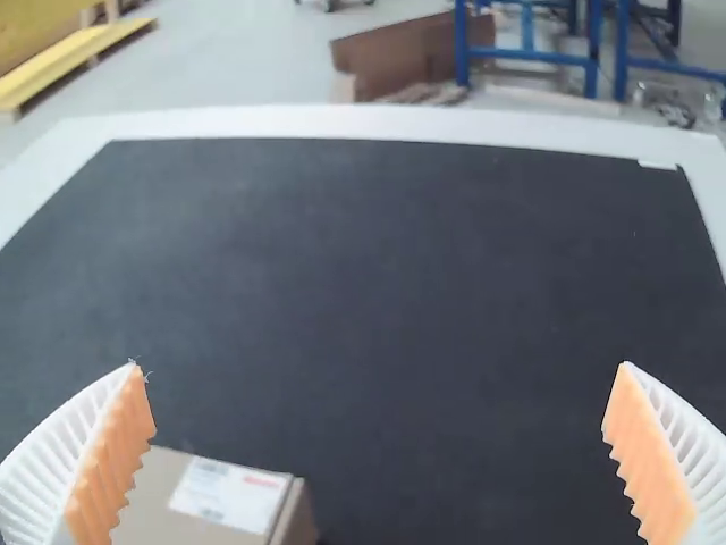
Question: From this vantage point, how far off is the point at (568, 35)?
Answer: Close to 415.5 cm.

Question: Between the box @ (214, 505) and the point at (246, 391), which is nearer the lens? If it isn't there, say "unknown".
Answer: Closer: the box @ (214, 505)

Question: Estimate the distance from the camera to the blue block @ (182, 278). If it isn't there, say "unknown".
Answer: unknown

